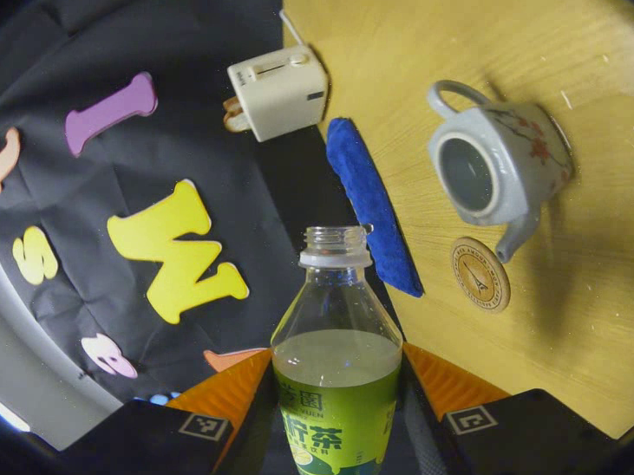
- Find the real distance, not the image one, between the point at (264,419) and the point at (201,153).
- 23.8 inches
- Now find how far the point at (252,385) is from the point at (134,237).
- 25.7 inches
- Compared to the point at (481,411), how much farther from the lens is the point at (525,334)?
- 5.5 inches
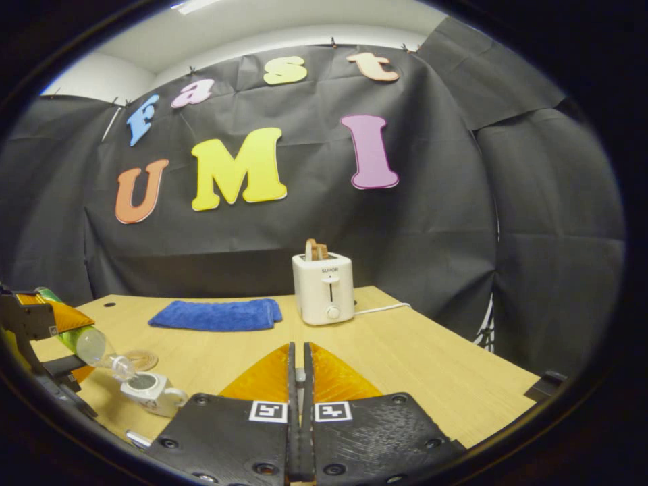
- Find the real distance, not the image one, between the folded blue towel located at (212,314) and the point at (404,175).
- 30.6 inches
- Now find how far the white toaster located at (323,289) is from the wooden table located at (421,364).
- 10.7 inches
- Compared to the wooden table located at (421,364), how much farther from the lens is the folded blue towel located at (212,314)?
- 9.9 inches
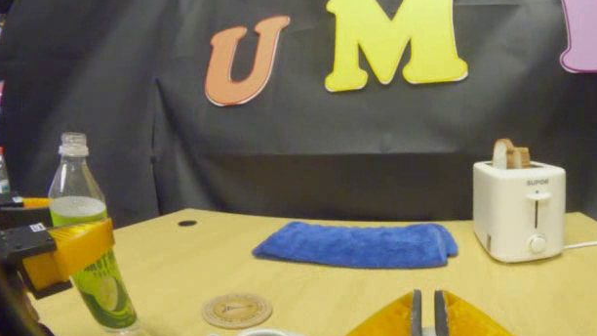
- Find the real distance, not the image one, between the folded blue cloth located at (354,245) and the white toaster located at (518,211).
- 12.0 inches
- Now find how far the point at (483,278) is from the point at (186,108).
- 42.2 inches
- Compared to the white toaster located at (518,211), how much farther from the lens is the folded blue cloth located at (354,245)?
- 7.9 inches
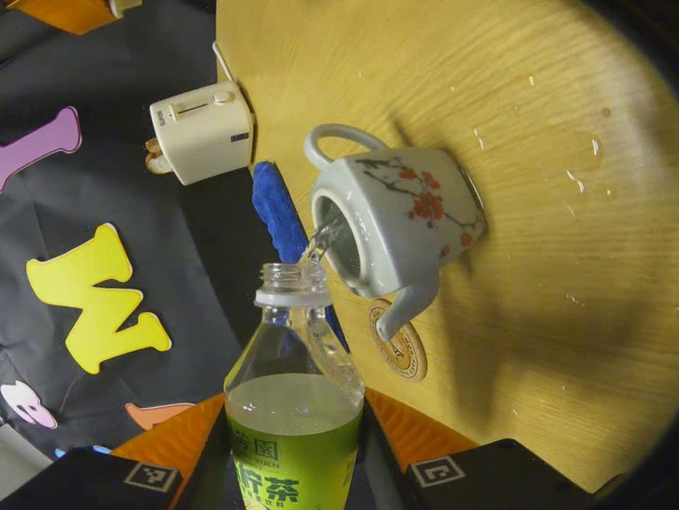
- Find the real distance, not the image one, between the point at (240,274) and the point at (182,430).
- 20.7 inches
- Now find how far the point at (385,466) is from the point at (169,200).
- 24.1 inches
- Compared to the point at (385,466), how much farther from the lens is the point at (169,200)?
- 17.8 inches
